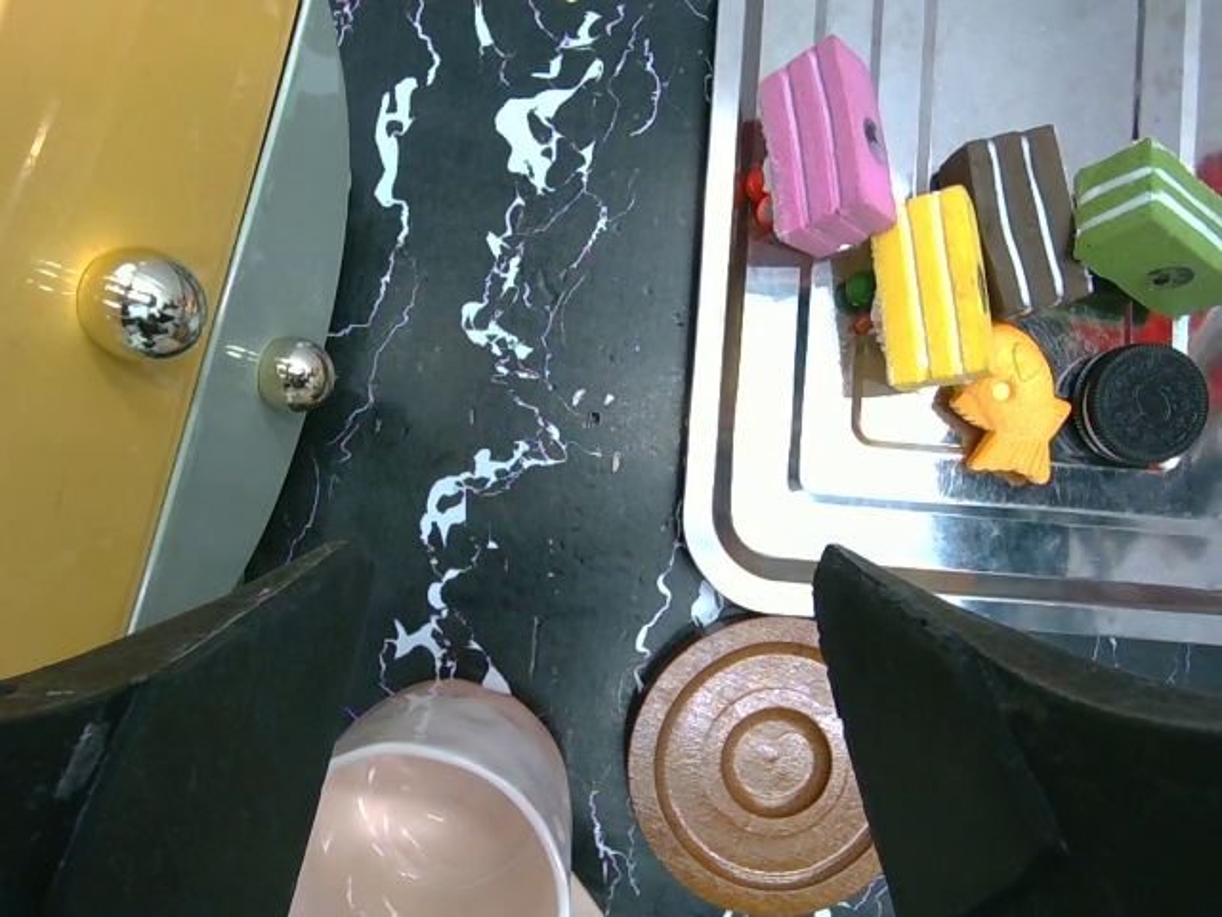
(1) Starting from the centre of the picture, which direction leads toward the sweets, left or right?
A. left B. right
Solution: B
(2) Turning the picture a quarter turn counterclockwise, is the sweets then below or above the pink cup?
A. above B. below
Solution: A
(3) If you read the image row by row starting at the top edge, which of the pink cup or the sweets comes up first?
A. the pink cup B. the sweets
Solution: B
